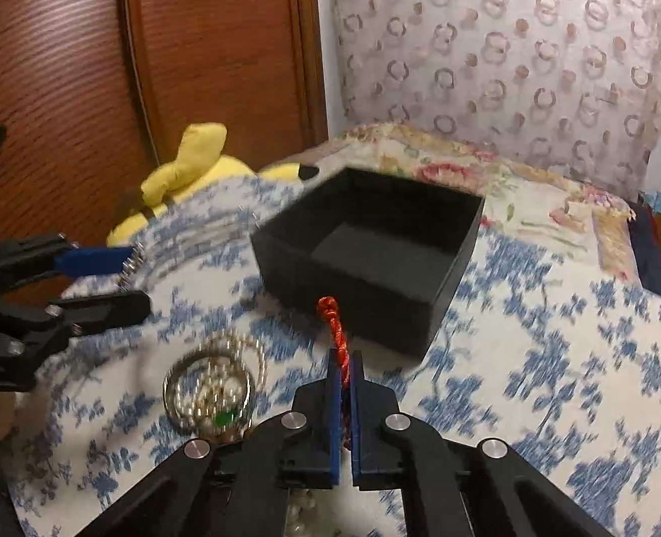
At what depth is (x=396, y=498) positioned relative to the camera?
0.118 meters

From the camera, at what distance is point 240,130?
997 mm

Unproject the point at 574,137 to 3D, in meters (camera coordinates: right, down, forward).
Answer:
(1.457, -0.823, 1.311)

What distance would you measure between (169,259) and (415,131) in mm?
1293

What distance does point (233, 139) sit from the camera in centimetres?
98.2

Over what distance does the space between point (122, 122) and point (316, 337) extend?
0.862 metres

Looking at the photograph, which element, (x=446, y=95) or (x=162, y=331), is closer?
(x=162, y=331)

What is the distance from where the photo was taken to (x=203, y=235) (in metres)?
0.318

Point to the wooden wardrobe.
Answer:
(71, 70)

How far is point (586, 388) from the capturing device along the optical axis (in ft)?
0.452

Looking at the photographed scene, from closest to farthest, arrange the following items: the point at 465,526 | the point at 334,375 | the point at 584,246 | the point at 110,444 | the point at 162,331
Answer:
1. the point at 465,526
2. the point at 334,375
3. the point at 110,444
4. the point at 162,331
5. the point at 584,246

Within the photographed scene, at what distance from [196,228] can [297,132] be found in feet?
3.517

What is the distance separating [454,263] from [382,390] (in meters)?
0.096

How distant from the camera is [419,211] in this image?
25.2 centimetres

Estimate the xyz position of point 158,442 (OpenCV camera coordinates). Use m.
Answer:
(-0.109, 0.106, 0.147)

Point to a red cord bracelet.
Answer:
(334,332)

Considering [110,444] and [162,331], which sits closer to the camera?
[110,444]

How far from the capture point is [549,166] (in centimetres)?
152.9

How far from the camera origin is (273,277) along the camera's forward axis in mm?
213
